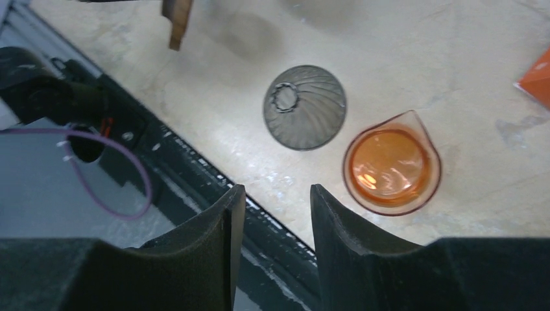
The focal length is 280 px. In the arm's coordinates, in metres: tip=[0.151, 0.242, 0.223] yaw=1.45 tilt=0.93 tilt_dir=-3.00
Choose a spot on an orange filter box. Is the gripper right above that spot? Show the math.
Orange filter box: at (533, 83)
Going straight down, the gripper lands at: (334, 169)
Error right in the picture ~ 0.194 m
Error up in the picture ~ 0.087 m
Picture right, in the arm's axes = (cos(yaw), sin(yaw)) = (cos(1.45), sin(1.45)) = (0.121, 0.993)
Picture up, in the arm's axes = (-sin(yaw), cos(yaw)) = (-0.993, 0.121)
Move = error right * picture right + error up * picture up = 0.194 * (0.121, 0.993) + 0.087 * (-0.993, 0.121) = (-0.063, 0.203) m
Goal = tip + move = (0.151, 0.242) + (-0.063, 0.203) = (0.088, 0.445) m
Distance to move = sqrt((-0.063)**2 + 0.203**2) = 0.213 m
Lined up (within 0.02 m)? 0.213 >= 0.02, so no
